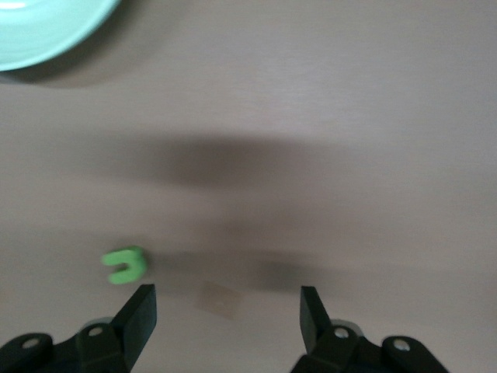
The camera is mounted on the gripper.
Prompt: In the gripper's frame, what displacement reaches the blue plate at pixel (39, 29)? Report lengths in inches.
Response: 4.5 in to the left, then 6.0 in up, then 1.3 in forward.

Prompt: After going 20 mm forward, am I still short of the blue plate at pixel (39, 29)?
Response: Yes.

